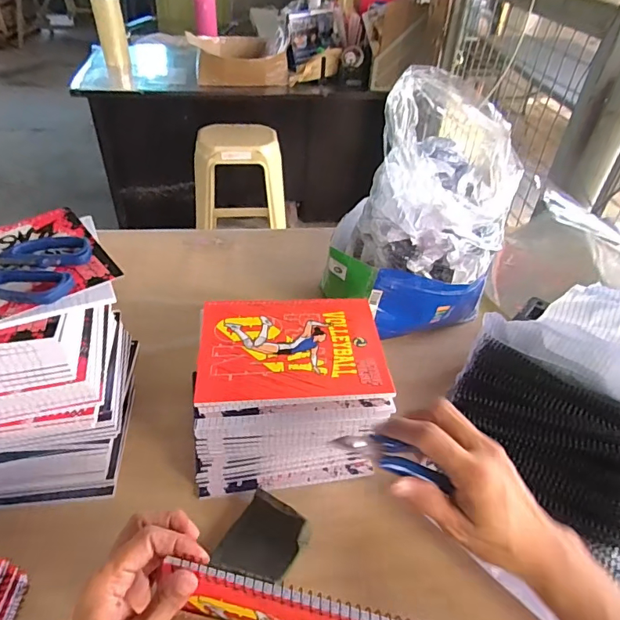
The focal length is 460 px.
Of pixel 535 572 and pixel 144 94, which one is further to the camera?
pixel 144 94

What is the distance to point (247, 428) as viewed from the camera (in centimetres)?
46.8

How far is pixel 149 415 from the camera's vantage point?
609 mm

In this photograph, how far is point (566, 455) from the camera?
510 millimetres

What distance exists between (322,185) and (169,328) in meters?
2.067

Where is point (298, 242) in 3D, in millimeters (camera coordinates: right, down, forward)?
(-22, -131, 898)

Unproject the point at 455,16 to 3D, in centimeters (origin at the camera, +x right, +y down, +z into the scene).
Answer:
(53.9, -109.1, 171.9)

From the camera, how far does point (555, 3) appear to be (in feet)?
3.416

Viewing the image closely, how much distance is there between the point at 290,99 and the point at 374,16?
525 millimetres

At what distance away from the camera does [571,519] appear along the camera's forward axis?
1.613 feet

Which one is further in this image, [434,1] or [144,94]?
[144,94]

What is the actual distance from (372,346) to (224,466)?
0.209 m

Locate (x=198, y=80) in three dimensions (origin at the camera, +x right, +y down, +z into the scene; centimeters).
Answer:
(-49.9, -102.9, 207.4)

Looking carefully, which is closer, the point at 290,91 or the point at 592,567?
the point at 592,567

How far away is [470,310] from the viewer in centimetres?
71.2

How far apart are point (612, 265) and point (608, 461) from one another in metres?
0.414

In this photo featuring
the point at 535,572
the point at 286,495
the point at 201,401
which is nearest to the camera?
the point at 535,572

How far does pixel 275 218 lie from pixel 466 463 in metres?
1.986

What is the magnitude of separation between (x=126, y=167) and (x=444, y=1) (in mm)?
1674

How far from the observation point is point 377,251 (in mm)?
636

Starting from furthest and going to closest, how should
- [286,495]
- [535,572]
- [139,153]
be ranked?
[139,153]
[286,495]
[535,572]

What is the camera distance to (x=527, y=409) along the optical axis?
0.544 m

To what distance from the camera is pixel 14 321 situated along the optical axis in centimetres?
37.9
